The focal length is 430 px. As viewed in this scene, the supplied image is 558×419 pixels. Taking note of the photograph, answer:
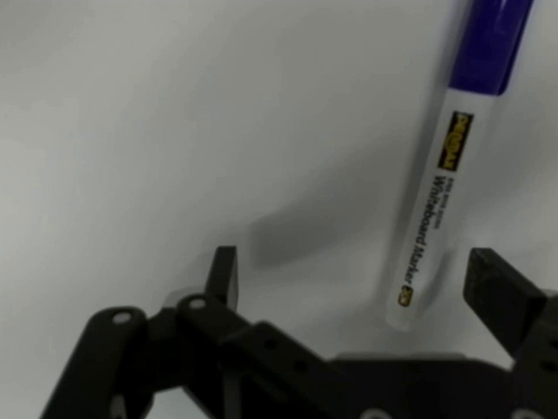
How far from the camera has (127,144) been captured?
0.494 ft

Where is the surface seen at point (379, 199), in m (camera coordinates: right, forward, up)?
(0.038, 0.164, 0.004)

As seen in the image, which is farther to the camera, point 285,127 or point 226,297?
point 285,127

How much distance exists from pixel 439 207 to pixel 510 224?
0.138 feet

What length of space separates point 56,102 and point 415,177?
0.13 m

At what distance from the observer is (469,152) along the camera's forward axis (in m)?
0.14

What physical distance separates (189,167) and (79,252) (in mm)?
57

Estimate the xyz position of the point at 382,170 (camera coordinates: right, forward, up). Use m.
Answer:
(0.039, 0.159, 0.015)

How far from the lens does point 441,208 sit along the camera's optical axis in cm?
15.0

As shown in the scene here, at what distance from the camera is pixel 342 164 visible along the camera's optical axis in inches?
6.20

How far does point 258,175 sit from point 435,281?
87 millimetres

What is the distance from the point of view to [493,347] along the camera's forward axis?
0.637 feet

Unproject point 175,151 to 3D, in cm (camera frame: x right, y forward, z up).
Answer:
(-3.7, 15.2, 2.1)

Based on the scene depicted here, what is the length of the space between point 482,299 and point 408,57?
0.09 m

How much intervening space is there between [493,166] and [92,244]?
155mm

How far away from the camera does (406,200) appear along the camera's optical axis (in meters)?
0.16

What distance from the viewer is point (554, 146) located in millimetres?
159

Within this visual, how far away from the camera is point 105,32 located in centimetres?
13.7

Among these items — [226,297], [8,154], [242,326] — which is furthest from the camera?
[8,154]

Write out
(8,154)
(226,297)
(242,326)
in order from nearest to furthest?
(242,326), (226,297), (8,154)

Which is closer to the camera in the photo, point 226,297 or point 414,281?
point 226,297

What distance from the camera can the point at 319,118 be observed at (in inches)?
5.94

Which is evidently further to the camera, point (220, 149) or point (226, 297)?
point (220, 149)
